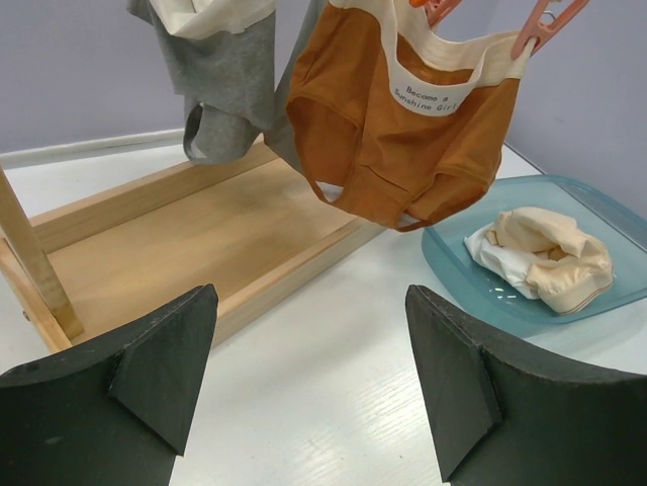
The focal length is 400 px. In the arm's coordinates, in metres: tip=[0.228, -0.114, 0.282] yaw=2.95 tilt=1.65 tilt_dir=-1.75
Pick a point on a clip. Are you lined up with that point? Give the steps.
Clip: at (536, 27)
Going straight down, the gripper lands at: (268, 482)
Gap right in the picture: about 0.150 m
Gap up in the picture: about 0.214 m
Picture right, in the arm's axes = (cos(yaw), sin(yaw)) = (cos(2.95), sin(2.95)) = (-0.982, 0.190)
Picture up, in the arm's axes = (-sin(yaw), cos(yaw)) = (-0.190, -0.982)
Move = gap right * picture right + gap up * picture up = 0.150 * (-0.982, 0.190) + 0.214 * (-0.190, -0.982) = (-0.188, -0.182) m
Target = tip + move = (0.228, -0.114) + (-0.188, -0.182) = (0.040, -0.296) m
Length of the move = sqrt((-0.188)^2 + (-0.182)^2) = 0.262 m
Lined up (within 0.02 m)? 0.262 >= 0.02, so no
